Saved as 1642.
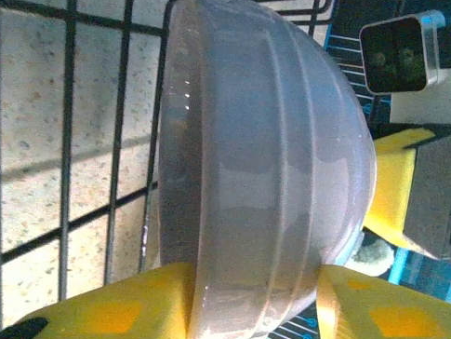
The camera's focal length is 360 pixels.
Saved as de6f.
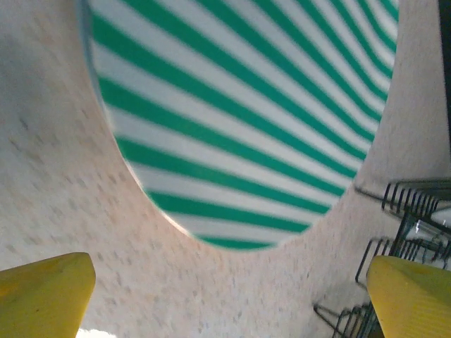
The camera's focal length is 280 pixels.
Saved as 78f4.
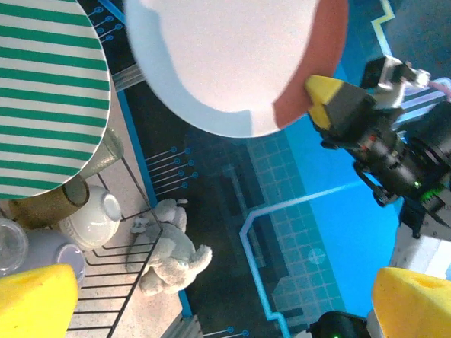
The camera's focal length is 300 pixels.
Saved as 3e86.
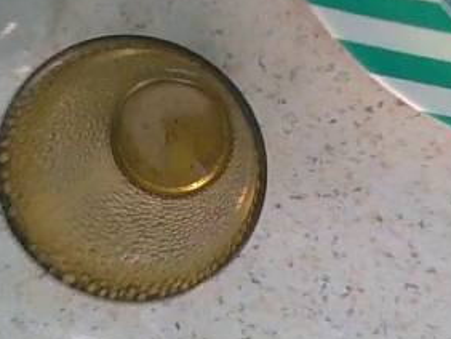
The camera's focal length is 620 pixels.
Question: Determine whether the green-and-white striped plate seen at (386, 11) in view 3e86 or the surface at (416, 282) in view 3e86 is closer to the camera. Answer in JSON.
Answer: {"result": "green-and-white striped plate seen at (386, 11) in view 3e86"}

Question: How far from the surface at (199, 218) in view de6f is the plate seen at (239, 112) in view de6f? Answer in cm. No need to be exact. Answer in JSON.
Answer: {"result_cm": 6}

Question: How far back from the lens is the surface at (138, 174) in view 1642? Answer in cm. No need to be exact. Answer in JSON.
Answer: {"result_cm": 22}

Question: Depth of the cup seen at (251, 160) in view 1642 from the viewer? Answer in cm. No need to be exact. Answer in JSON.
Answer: {"result_cm": 8}

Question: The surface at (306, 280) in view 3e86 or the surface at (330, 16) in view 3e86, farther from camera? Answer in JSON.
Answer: {"result": "surface at (306, 280) in view 3e86"}

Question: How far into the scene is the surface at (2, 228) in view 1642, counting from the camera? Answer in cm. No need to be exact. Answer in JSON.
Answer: {"result_cm": 15}

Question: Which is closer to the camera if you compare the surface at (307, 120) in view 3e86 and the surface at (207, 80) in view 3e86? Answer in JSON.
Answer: {"result": "surface at (207, 80) in view 3e86"}

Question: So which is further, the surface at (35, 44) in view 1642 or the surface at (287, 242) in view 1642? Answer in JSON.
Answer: {"result": "surface at (35, 44) in view 1642"}

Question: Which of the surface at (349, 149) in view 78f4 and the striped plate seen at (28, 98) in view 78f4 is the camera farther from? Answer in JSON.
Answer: {"result": "surface at (349, 149) in view 78f4"}

